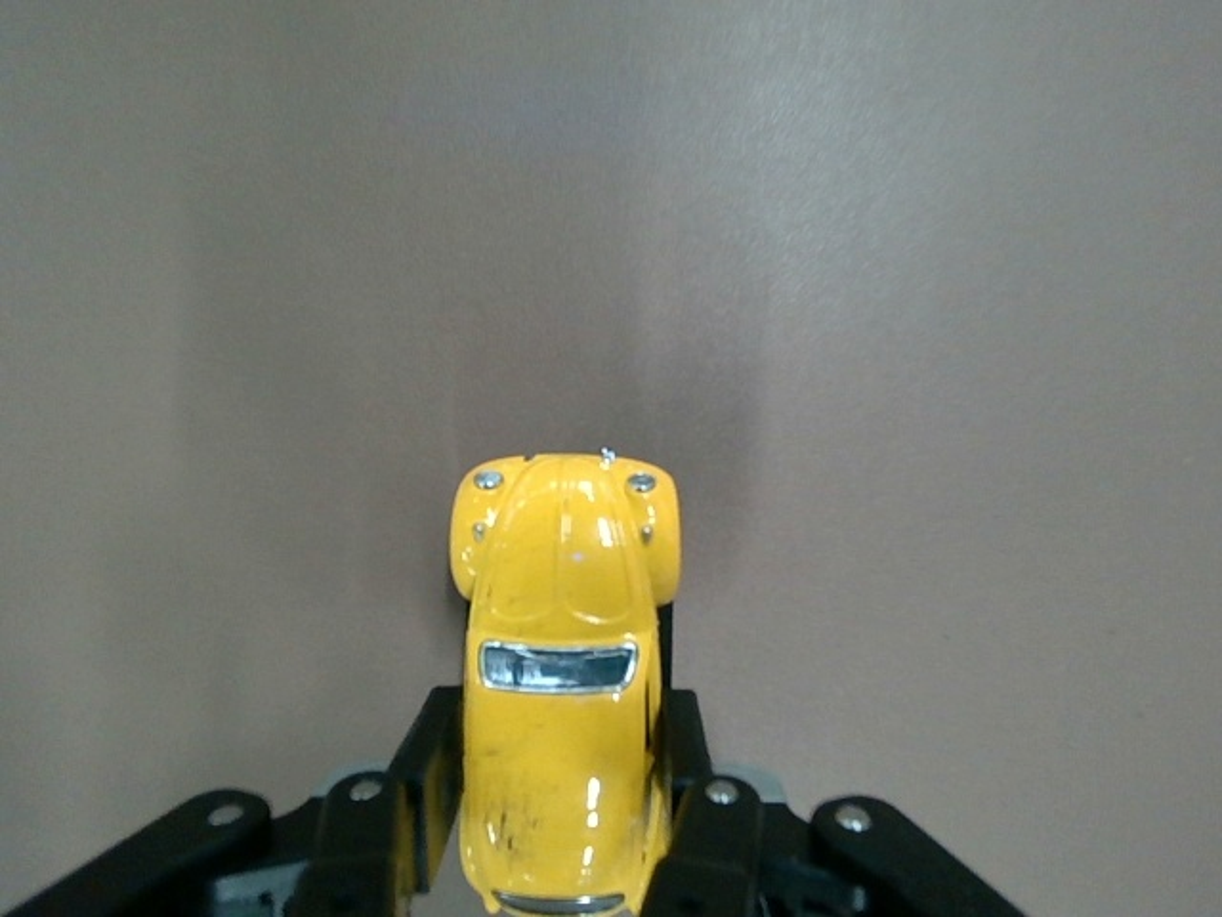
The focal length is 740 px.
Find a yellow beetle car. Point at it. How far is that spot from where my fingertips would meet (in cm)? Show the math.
Where the fingertips would meet: at (567, 730), depth: about 16.4 cm
Yellow beetle car: at (562, 539), depth: about 13.5 cm
Forward = object depth - fingertip depth = 13.5 - 16.4 = -2.9 cm
Right of the fingertips: about 0.1 cm
Down from the fingertips: about -4.6 cm
Distance = sqrt(forward^2 + right^2 + down^2) = sqrt((-2.9)^2 + 0.1^2 + (-4.6)^2) = 5.4 cm
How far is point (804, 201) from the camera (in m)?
0.17
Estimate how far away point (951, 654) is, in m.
0.18
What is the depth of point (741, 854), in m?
0.10
